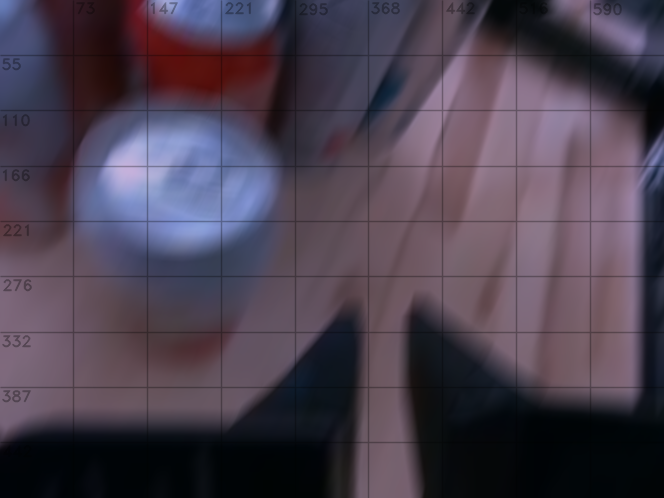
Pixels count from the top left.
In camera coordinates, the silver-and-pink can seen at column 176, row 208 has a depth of 132 mm.
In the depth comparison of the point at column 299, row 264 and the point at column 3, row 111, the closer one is the point at column 3, row 111.
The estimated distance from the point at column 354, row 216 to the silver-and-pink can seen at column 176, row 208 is 229 mm.
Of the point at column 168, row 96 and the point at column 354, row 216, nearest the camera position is the point at column 168, row 96.
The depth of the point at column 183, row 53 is 168 mm.
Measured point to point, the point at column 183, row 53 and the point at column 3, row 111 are 67 mm apart.
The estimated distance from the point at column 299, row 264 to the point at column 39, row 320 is 139 mm.
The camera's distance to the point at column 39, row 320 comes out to 218 mm.
